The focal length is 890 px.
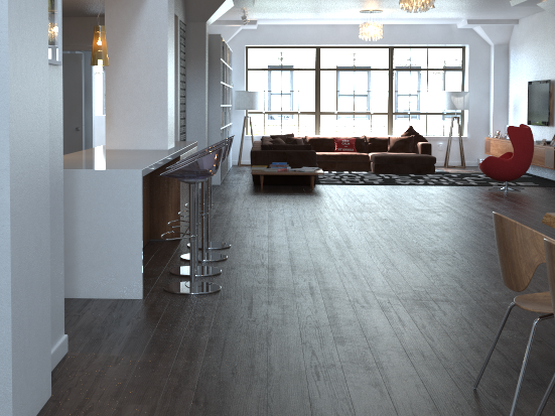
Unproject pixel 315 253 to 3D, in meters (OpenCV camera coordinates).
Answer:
(0.33, 0.39, 7.84)

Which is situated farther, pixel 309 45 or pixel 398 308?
pixel 309 45

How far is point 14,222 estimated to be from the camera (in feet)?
10.9

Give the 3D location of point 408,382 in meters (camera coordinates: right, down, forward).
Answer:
(0.61, 0.81, 4.26)

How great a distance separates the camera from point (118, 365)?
443cm

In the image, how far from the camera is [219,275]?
6.78 metres

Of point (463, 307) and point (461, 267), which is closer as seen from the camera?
point (463, 307)

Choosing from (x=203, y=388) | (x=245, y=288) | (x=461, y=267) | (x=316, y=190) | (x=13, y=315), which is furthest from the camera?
(x=316, y=190)

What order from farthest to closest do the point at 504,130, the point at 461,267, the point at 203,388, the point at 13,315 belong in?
1. the point at 504,130
2. the point at 461,267
3. the point at 203,388
4. the point at 13,315

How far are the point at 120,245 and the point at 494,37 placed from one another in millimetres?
14234

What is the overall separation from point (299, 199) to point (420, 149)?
19.6ft

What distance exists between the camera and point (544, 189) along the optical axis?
13947mm

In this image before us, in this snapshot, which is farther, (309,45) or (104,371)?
(309,45)

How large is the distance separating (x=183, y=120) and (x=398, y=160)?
5236 millimetres

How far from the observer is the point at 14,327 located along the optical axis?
11.0ft

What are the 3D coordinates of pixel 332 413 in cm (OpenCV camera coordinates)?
(23, 86, 381)

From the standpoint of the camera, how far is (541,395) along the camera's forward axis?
13.5 feet

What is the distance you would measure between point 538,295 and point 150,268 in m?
3.67

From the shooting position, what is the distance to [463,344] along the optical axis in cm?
493

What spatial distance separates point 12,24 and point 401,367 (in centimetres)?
250

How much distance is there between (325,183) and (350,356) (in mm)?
10022

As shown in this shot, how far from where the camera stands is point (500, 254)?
3894 mm

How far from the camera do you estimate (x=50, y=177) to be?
4.28 m
